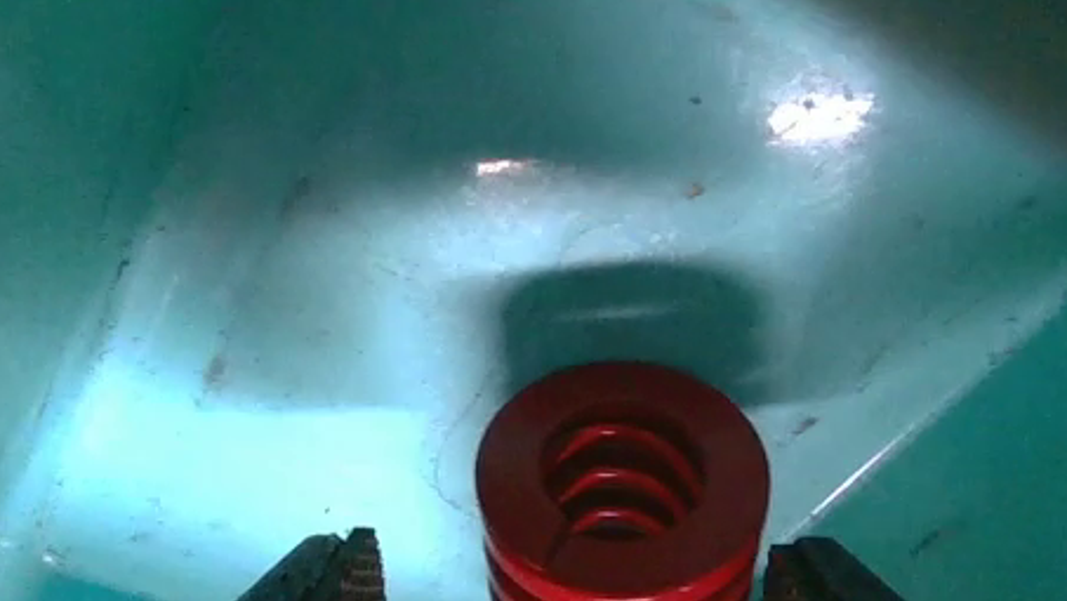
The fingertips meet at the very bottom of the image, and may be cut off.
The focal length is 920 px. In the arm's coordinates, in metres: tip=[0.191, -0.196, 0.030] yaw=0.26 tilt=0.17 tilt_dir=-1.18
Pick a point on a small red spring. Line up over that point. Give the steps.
Small red spring: at (620, 470)
Where the gripper would land: (582, 586)
Gap right in the picture ≈ 0.003 m
Gap up in the picture ≈ 0.005 m
Picture right, in the arm's axes = (cos(yaw), sin(yaw)) = (cos(0.26), sin(0.26)) = (0.966, 0.257)
Picture up, in the arm's axes = (-sin(yaw), cos(yaw)) = (-0.257, 0.966)
Move = gap right × picture right + gap up × picture up = 0.003 × (0.966, 0.257) + 0.005 × (-0.257, 0.966) = (0.002, 0.006) m
Goal = tip + move = (0.191, -0.196) + (0.002, 0.006) = (0.193, -0.190) m
Length of the move = √(0.002² + 0.006²) = 0.006 m
Lined up to begin with (within 0.02 m)? 0.006 < 0.02, so yes
